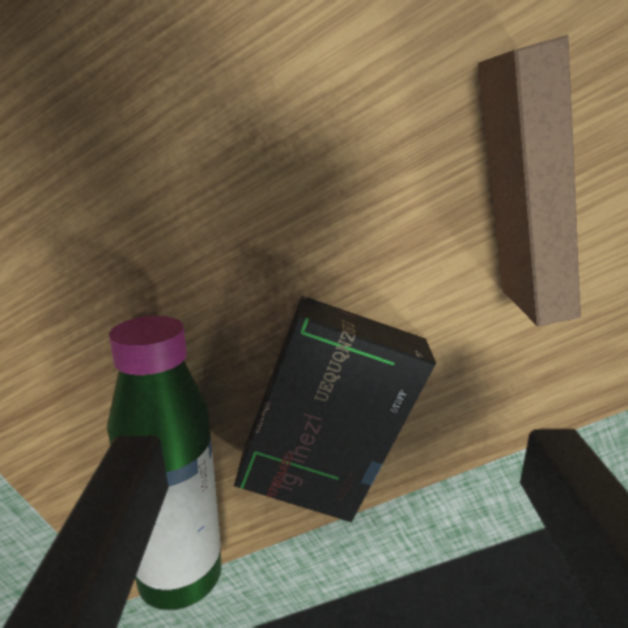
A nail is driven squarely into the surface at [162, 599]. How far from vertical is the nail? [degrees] 3
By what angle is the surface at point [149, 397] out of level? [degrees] 22
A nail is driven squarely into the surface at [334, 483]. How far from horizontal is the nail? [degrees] 90
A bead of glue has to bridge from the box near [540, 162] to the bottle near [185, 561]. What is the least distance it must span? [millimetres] 135
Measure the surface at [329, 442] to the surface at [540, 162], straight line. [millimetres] 138
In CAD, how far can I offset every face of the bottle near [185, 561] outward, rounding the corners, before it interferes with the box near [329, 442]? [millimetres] 10
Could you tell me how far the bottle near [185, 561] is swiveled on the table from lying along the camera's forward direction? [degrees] 4
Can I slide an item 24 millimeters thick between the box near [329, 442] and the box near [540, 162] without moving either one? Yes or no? yes
